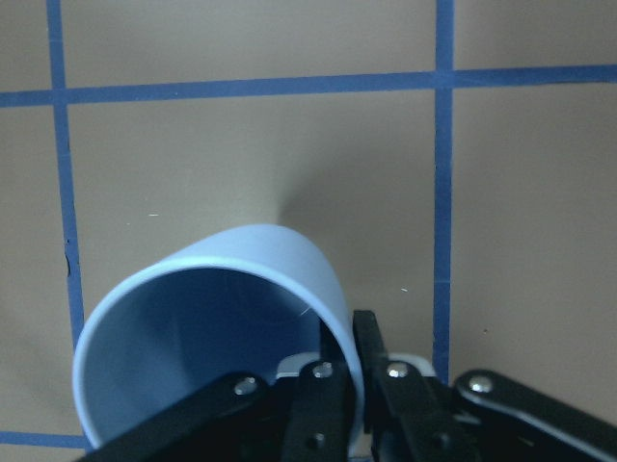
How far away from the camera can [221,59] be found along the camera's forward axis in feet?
0.883

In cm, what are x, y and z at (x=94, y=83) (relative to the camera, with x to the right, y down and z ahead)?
(-13.8, -9.2, 28.2)

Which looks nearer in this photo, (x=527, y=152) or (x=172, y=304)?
(x=172, y=304)

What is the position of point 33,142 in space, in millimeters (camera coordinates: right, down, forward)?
(-184, -57, 293)

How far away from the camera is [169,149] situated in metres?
0.281

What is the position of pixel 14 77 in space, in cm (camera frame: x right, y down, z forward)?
(-19.3, -9.8, 28.8)

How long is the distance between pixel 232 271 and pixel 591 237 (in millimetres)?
201

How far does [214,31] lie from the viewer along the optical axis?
0.878 ft

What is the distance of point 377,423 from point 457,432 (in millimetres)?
30

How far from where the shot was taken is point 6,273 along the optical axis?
30.8 cm

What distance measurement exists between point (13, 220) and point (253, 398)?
276 mm

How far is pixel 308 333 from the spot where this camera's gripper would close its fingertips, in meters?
0.072

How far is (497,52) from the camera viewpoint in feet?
0.817

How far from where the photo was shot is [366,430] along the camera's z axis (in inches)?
4.80

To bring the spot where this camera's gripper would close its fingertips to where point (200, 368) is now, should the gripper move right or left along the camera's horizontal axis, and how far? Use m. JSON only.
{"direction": "left", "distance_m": 0.057}

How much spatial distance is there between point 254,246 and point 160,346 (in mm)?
52

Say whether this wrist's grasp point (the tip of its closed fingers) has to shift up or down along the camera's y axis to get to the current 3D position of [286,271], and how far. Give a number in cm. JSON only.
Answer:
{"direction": "up", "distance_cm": 2.7}

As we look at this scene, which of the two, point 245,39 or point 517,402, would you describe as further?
point 245,39

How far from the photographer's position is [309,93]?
0.870ft

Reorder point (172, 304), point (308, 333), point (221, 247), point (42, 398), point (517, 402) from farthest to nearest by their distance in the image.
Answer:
1. point (42, 398)
2. point (308, 333)
3. point (172, 304)
4. point (221, 247)
5. point (517, 402)

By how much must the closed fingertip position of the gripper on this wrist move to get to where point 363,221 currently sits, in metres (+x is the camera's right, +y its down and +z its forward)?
(0.017, -0.043, 0.111)

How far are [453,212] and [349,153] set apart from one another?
0.229ft

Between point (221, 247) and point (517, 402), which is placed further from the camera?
point (221, 247)

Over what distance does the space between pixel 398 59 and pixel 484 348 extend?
17.8cm

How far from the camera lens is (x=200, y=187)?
281mm

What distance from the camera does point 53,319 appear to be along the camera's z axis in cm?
30.8

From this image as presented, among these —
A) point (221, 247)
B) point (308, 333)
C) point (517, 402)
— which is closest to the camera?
point (517, 402)
